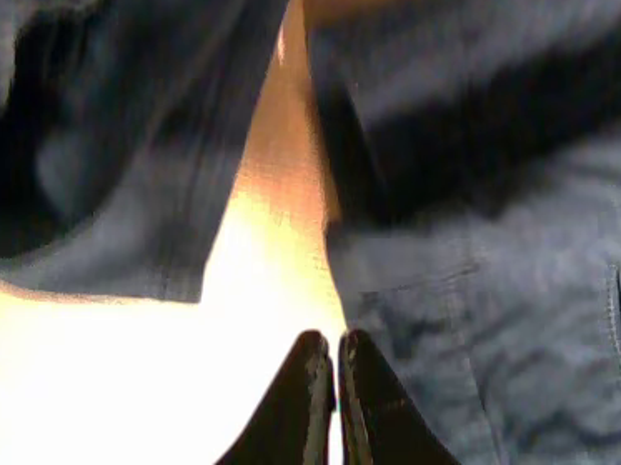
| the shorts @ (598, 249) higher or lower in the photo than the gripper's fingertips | Higher. |
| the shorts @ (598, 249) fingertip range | 0.166m. |
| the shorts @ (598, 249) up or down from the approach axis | Down. |
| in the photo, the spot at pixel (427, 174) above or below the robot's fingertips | Above. |
